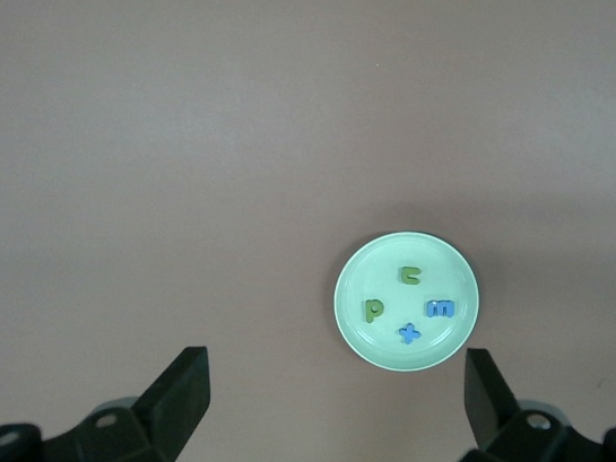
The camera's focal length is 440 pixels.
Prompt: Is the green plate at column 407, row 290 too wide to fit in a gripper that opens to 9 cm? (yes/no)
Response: Yes

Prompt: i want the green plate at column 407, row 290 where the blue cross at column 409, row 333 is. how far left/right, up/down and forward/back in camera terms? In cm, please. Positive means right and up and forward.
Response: [+0.3, -6.1, +0.0]

